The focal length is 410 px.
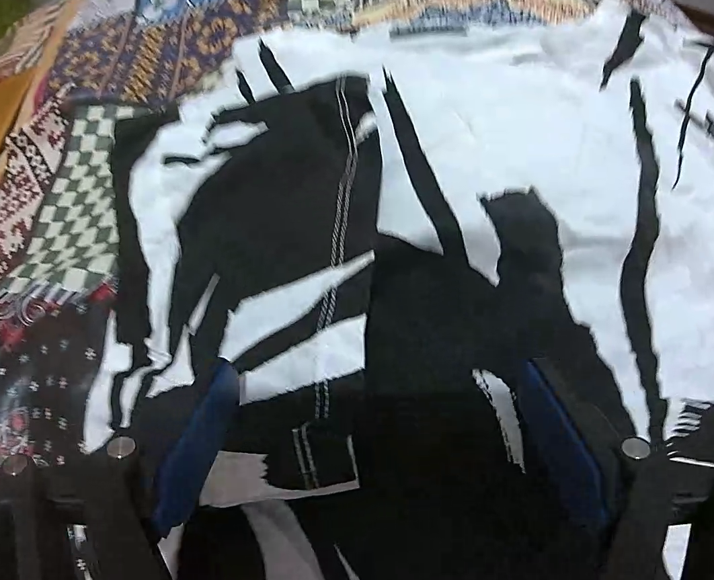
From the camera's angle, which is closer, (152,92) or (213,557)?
(213,557)

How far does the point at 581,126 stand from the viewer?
0.493ft

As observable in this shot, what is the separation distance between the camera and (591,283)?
13.5cm

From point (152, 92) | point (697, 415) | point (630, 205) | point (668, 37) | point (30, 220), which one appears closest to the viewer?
point (697, 415)

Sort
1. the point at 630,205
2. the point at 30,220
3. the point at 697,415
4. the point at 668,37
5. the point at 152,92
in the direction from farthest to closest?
the point at 152,92 → the point at 30,220 → the point at 668,37 → the point at 630,205 → the point at 697,415

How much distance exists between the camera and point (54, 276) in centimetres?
21.2

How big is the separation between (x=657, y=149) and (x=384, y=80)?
0.135m

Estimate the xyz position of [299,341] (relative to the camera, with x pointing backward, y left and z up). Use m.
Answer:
(-0.129, 0.018, -0.016)

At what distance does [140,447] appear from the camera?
73 mm

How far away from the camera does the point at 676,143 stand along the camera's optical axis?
0.473 feet

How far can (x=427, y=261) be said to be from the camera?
0.463 ft

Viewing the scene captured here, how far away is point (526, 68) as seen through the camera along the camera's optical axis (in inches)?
6.65

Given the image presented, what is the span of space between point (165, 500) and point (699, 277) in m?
0.191

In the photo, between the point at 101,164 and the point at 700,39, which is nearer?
the point at 700,39

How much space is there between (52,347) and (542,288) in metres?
0.236

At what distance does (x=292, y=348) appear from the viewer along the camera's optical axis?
12.9 centimetres

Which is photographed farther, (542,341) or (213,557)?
(542,341)

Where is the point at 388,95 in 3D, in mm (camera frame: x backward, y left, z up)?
(-174, -14, 89)

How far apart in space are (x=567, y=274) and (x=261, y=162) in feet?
0.424

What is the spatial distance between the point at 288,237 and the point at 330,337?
42mm

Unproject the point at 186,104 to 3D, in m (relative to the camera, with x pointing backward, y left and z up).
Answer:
(-0.200, 0.097, 0.101)

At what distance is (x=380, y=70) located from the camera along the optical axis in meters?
0.182

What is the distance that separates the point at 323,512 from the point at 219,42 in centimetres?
37.1
